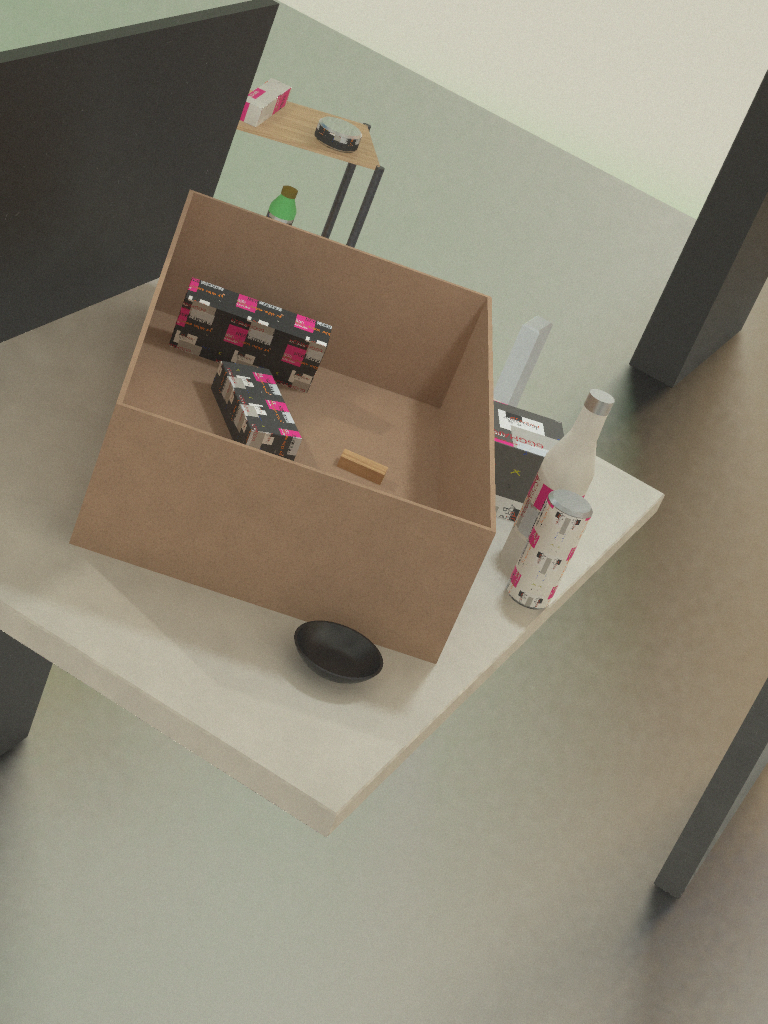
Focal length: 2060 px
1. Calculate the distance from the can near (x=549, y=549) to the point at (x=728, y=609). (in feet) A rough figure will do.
approximately 8 feet
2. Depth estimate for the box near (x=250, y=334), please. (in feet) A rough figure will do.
approximately 8 feet
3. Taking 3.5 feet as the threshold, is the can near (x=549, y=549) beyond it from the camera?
yes
